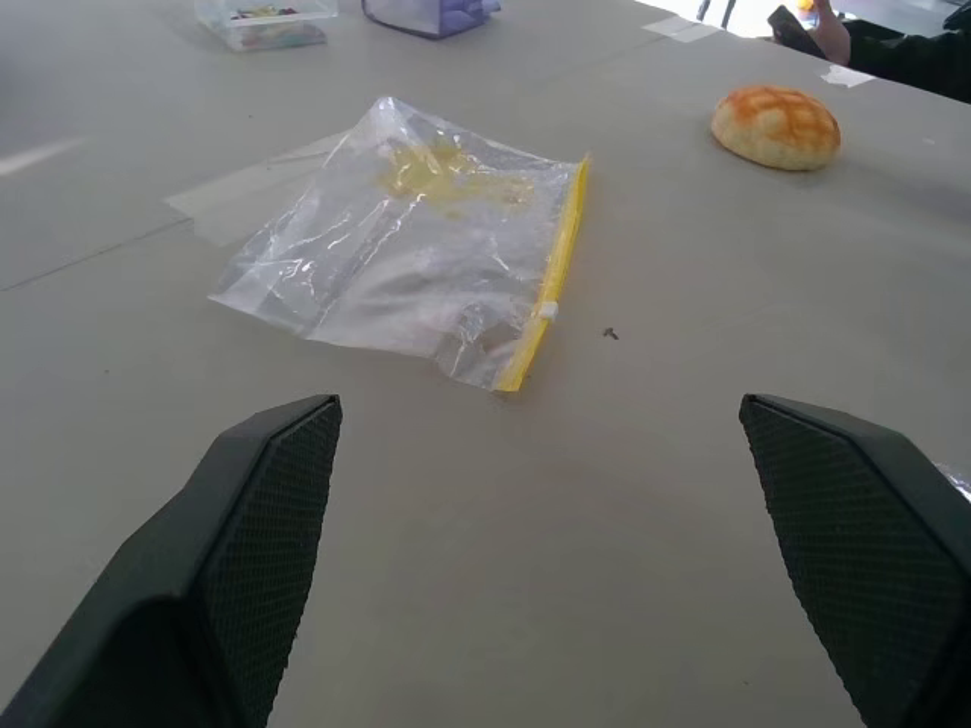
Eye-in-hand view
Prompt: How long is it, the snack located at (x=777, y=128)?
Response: 90mm

